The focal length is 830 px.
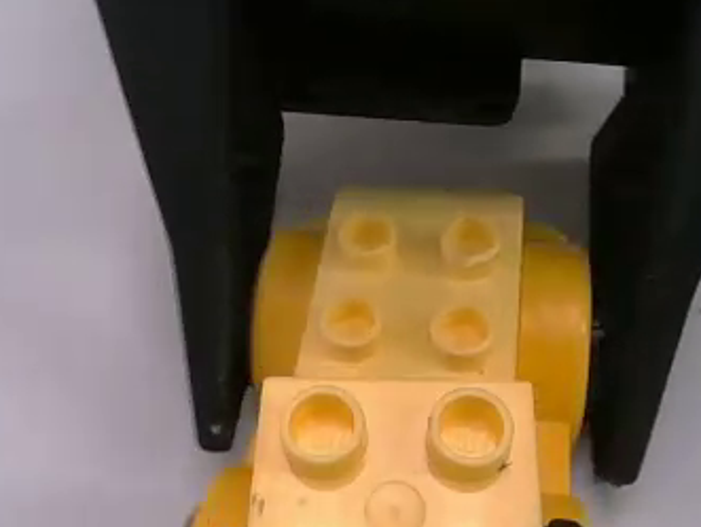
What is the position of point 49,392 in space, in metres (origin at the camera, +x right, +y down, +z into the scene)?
(-0.059, 0.026, 0.166)

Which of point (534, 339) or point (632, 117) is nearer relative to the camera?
point (534, 339)

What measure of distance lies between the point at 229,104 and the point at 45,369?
76 millimetres

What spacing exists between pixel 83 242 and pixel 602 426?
120 millimetres

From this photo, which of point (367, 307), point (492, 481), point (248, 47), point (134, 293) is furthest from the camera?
point (134, 293)

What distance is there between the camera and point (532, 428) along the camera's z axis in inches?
3.69

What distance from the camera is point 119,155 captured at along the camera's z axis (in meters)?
0.205

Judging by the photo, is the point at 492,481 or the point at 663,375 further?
the point at 663,375

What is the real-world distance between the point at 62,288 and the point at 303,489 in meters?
0.108

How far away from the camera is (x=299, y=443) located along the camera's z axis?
0.313ft

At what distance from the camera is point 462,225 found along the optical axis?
12.1 centimetres

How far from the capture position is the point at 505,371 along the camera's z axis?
11.0 cm

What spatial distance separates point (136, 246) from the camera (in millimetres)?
187

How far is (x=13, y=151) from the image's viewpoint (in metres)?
0.209

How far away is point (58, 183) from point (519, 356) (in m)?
0.129

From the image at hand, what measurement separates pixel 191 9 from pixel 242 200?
0.030 meters

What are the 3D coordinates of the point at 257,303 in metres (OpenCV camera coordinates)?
(-0.015, 0.007, 0.135)

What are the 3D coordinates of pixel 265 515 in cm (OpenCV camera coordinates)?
(-0.9, 2.7, 9.0)

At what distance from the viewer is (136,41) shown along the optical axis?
124 millimetres

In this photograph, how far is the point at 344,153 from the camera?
199mm

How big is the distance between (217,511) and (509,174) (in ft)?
0.360

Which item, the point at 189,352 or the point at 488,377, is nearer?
the point at 488,377

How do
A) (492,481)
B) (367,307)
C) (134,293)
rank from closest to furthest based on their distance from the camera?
(492,481)
(367,307)
(134,293)
